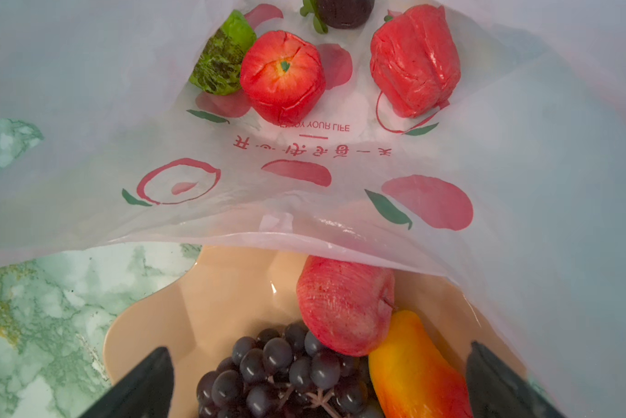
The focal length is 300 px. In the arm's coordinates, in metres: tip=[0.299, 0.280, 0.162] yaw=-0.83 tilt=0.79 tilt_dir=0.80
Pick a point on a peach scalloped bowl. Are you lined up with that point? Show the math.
Peach scalloped bowl: pixel (234, 296)
Spot straight below the gripper: (323, 335)
Gap right in the picture ≈ -0.067 m
Gap up in the picture ≈ 0.019 m
Picture right, in the arm's axes = (cos(yaw), sin(yaw)) = (cos(-0.83), sin(-0.83)) = (0.675, -0.738)
Picture up, in the arm's axes = (-sin(yaw), cos(yaw)) = (0.738, 0.675)
Move = gap right · picture right + gap up · picture up = -0.067 · (0.675, -0.738) + 0.019 · (0.738, 0.675) = (-0.031, 0.062) m
Target = tip + move = (0.299, 0.280) + (-0.031, 0.062) = (0.268, 0.342) m
Length of the move = √((-0.031)² + 0.062²) = 0.069 m
Lined up (within 0.02 m)? 0.069 ≥ 0.02, so no
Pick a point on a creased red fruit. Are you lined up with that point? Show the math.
Creased red fruit: pixel (344, 292)
Spot straight below the gripper: (323, 335)
Gap right in the picture ≈ 0.011 m
Gap up in the picture ≈ 0.020 m
Picture right, in the arm's axes = (cos(yaw), sin(yaw)) = (cos(-0.83), sin(-0.83)) = (0.675, -0.738)
Picture up, in the arm's axes = (-sin(yaw), cos(yaw)) = (0.738, 0.675)
Move = gap right · picture right + gap up · picture up = 0.011 · (0.675, -0.738) + 0.020 · (0.738, 0.675) = (0.022, 0.005) m
Target = tip + move = (0.299, 0.280) + (0.022, 0.005) = (0.321, 0.285) m
Length of the move = √(0.022² + 0.005²) = 0.023 m
Lined up (within 0.02 m)? 0.023 ≥ 0.02, so no
